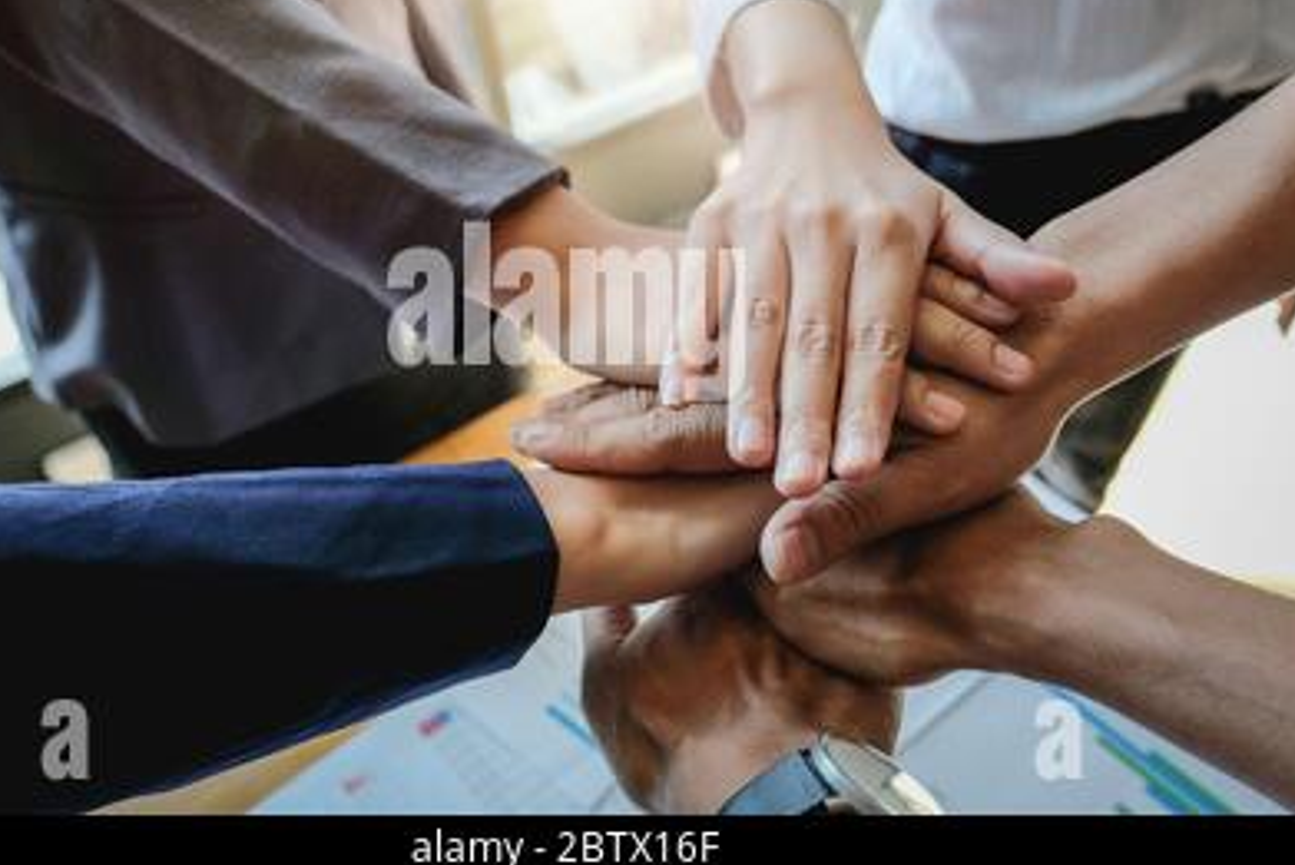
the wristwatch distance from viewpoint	0.459 meters
